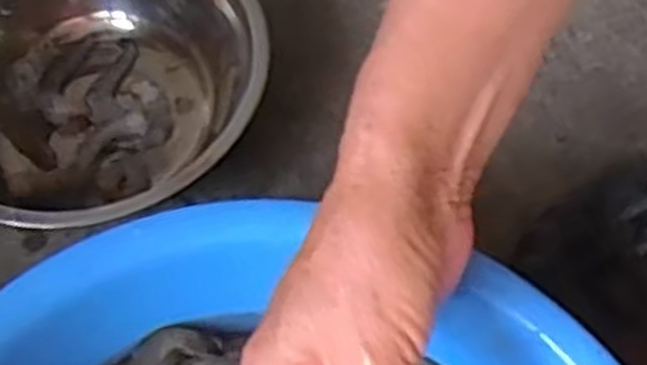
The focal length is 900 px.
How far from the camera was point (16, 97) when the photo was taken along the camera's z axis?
545mm

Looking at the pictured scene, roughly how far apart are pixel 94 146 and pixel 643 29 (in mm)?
358

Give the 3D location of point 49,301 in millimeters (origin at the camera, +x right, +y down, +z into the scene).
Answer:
(-118, 51, 381)

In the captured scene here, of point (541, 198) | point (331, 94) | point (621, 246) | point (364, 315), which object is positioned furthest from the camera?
point (331, 94)

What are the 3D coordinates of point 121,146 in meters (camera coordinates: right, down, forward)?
(-0.123, -0.022, 0.541)

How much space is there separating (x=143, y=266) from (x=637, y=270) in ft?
0.811

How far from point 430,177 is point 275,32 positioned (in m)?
0.325

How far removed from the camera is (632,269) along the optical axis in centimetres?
46.8

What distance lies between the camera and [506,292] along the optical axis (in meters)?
0.388

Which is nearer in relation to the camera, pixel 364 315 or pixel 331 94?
pixel 364 315

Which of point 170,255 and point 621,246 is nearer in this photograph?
point 170,255

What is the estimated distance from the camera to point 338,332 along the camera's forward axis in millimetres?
285

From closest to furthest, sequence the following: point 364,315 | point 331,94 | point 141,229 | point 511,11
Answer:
1. point 364,315
2. point 511,11
3. point 141,229
4. point 331,94

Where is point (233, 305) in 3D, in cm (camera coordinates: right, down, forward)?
(-4.3, 5.9, 43.0)

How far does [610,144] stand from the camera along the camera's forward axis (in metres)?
0.554

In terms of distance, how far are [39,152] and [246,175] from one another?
129 mm

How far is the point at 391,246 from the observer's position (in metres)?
0.289

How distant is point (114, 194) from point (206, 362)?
5.88 inches

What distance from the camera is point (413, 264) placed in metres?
0.289

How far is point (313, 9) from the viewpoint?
61.1 cm

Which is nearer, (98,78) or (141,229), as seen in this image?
(141,229)

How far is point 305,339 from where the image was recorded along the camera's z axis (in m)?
0.291

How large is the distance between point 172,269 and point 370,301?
0.144 metres
